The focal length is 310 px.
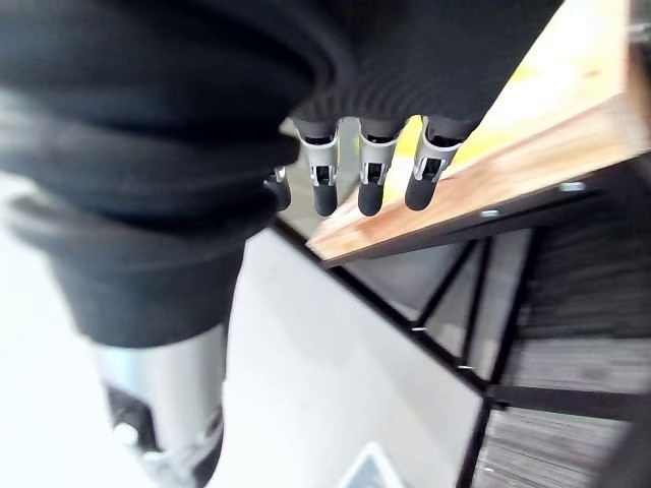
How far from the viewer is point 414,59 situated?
6.4 cm

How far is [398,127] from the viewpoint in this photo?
0.393ft

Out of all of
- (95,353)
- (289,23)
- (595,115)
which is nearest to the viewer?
(289,23)

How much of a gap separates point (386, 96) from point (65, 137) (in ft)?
0.211

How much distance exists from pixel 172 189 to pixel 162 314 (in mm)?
30

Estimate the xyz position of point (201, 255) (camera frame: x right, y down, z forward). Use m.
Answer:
(-0.023, 0.000, 0.061)

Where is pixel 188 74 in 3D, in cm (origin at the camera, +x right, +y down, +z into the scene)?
(-1.8, -2.6, 4.3)

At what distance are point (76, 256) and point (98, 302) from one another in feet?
0.040

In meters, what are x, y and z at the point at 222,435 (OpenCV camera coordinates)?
(-0.033, 0.062, 0.106)

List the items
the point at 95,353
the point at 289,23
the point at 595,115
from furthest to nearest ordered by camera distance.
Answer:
the point at 595,115 → the point at 95,353 → the point at 289,23

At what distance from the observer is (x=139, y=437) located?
3.09 inches

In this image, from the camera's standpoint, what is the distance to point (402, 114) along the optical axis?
81 millimetres

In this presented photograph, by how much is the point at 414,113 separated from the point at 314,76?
3.4 cm

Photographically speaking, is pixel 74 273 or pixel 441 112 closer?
pixel 74 273

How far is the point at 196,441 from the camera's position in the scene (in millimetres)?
85

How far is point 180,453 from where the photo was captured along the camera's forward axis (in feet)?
0.277

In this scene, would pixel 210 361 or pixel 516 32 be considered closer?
pixel 516 32

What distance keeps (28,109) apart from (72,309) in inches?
1.57

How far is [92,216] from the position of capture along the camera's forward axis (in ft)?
0.173

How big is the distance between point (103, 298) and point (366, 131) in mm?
109

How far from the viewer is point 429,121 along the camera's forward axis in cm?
11.1

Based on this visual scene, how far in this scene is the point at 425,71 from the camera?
6.7cm
